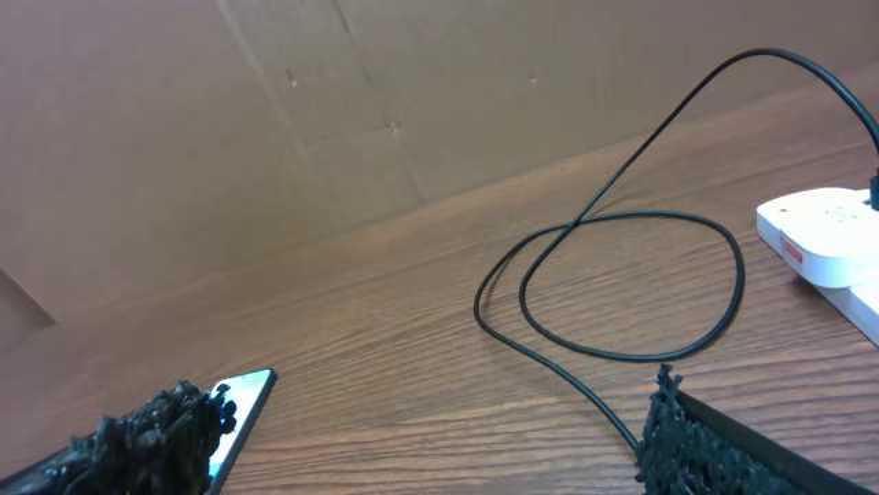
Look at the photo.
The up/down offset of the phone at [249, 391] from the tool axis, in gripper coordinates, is 23.2 cm down.
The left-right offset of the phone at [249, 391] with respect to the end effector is 18.0 cm left.
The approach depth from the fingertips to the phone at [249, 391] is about 25.5 cm.
